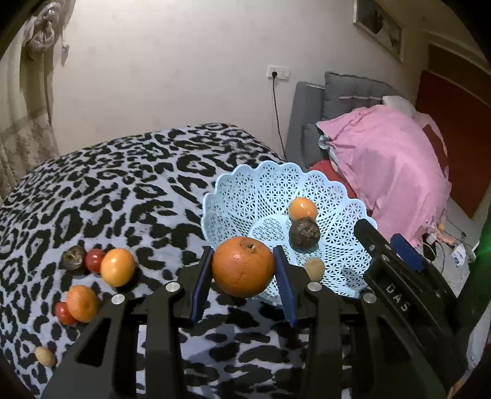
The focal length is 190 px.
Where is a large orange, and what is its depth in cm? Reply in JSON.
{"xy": [242, 266], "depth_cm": 9.8}
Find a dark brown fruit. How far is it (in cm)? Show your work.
Pixel: (304, 234)
Edge pixels: (288, 236), (320, 231)
Size in the image = √((320 − 288)² + (236 − 231)²) = 32 px
Actual size ≈ 4.0 cm
Depth = focal length × actual size ÷ size in the image = 190 × 4.0 ÷ 32 = 23.8 cm
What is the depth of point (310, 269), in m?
0.18
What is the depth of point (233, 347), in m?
0.14
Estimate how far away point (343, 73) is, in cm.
117.5
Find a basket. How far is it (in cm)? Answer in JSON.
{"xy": [249, 201], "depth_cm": 26.3}
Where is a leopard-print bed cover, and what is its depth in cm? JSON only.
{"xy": [133, 193], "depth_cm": 26.3}
